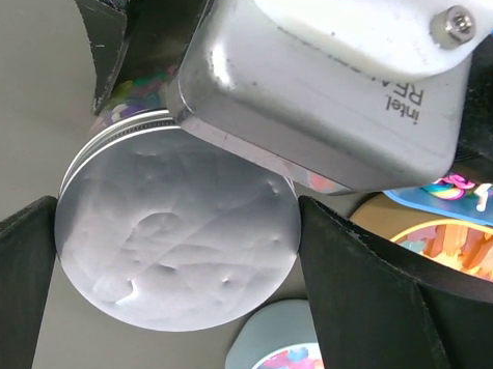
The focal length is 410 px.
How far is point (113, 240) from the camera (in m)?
0.14
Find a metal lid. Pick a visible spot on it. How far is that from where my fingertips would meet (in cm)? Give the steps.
Where the fingertips would meet: pixel (178, 208), depth ≈ 14.9 cm
Metal lid: pixel (179, 232), depth ≈ 13.6 cm
Forward = object depth - fingertip depth = 13.6 - 14.9 = -1.3 cm
Right of the fingertips ≈ 0.0 cm
Down from the fingertips ≈ 0.6 cm
Total distance = sqrt(forward^2 + right^2 + down^2) = sqrt((-1.3)^2 + 0.0^2 + 0.6^2) = 1.4 cm
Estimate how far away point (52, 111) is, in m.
0.22
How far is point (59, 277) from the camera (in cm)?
27.1
